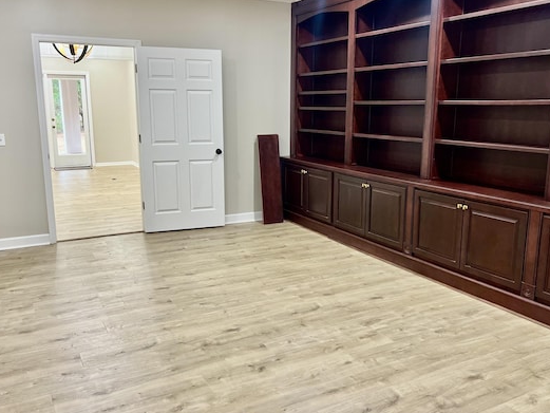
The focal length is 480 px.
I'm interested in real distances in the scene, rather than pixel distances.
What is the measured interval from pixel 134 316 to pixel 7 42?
10.2ft

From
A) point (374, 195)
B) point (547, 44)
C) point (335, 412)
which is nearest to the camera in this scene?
point (335, 412)

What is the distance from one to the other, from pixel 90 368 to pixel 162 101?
133 inches

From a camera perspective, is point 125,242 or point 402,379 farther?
point 125,242

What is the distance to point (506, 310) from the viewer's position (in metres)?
3.45

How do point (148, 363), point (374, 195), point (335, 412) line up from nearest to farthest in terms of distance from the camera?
point (335, 412), point (148, 363), point (374, 195)

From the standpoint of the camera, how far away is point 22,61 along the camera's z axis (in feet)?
15.4

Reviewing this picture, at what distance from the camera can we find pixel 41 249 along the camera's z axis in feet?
16.1

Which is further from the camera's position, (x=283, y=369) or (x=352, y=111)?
(x=352, y=111)

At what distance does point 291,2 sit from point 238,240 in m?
3.01

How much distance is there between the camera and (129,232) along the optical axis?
18.2 feet

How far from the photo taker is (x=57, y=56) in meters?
10.5

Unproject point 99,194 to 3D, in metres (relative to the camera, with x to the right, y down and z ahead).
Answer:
(-2.90, -0.19, 7.88)

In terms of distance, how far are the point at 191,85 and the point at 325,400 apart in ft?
13.2

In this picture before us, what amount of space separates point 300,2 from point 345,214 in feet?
8.79

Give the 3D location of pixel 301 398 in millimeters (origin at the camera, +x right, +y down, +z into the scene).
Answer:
(133, 964, 2400)

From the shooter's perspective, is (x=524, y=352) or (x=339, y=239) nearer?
(x=524, y=352)

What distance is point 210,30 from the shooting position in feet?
18.0

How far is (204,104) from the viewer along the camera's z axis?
551 centimetres

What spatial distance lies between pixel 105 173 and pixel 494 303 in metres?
8.73

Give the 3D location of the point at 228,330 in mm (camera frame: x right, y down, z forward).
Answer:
(-306, 815, 3153)

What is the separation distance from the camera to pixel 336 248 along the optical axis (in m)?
4.97

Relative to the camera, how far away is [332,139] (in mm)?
5896
